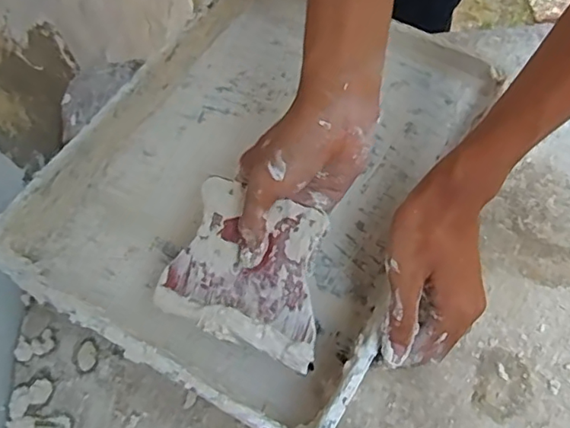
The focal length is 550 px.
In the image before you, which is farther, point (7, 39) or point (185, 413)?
point (7, 39)

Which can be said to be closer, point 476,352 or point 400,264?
point 400,264

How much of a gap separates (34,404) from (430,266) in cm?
31.8

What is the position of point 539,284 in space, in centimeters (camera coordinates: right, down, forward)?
(20.2, 5.6, 42.9)

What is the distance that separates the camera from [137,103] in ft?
1.584

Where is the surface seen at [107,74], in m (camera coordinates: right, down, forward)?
(-0.177, -0.140, 0.567)

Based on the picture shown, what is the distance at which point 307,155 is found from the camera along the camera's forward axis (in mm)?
333

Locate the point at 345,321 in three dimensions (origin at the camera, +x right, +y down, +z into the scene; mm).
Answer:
(47, 82, 420)

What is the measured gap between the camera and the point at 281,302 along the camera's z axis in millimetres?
375

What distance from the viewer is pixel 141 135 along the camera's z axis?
1.614ft

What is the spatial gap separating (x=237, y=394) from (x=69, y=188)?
210 millimetres

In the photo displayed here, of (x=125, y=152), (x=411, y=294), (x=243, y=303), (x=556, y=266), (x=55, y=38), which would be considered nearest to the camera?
(x=411, y=294)

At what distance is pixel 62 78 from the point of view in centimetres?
59.6

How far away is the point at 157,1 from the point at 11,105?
1.597 feet

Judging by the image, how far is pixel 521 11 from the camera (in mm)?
1234

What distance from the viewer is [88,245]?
1.541 ft

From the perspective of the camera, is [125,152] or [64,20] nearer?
[125,152]

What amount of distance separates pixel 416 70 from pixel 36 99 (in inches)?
14.19

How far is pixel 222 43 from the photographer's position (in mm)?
529

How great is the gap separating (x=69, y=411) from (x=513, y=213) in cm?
38.6

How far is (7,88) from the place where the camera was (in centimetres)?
50.7

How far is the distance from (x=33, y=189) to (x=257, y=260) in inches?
7.25

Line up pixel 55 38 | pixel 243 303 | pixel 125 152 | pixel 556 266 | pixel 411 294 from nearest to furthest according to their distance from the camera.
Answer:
pixel 411 294
pixel 243 303
pixel 556 266
pixel 125 152
pixel 55 38
